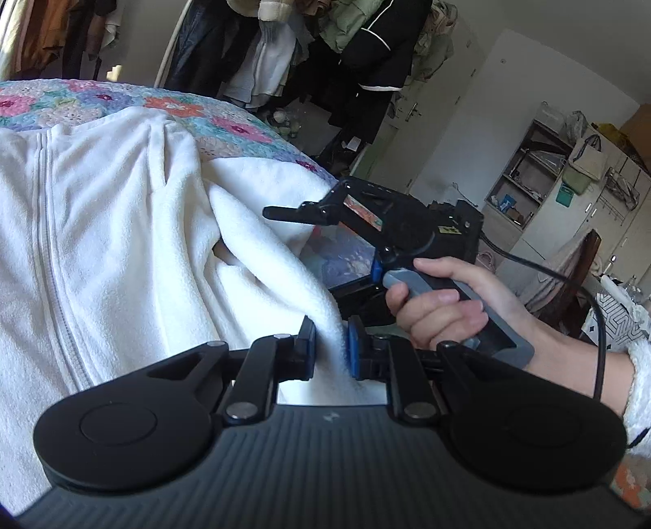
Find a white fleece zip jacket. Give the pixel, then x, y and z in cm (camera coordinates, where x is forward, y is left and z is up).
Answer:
(94, 244), at (20.4, 20.1, 0.5)

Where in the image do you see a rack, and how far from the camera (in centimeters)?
(285, 49), 113.7 centimeters

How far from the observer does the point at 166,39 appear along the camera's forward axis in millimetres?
988

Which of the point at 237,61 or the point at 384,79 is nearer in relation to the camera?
the point at 237,61

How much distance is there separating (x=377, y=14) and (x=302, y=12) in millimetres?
390

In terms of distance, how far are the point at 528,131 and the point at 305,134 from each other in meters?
2.08

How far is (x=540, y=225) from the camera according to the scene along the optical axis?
2123mm

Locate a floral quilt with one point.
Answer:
(228, 122)

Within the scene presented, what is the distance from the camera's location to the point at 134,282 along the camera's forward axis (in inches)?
7.95

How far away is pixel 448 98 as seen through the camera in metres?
2.61

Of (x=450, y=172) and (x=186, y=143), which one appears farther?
(x=450, y=172)

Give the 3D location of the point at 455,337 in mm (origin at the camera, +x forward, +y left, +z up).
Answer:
(180, -81, -56)

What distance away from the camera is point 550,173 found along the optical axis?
2169mm

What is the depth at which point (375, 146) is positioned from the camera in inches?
94.93

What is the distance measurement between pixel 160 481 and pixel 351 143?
2.00m

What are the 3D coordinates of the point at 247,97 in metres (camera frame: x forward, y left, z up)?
(1.200, 0.364, 0.681)

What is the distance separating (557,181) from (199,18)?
2.75 metres

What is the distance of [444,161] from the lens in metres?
3.00

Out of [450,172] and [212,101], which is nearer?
[212,101]

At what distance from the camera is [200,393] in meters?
0.07
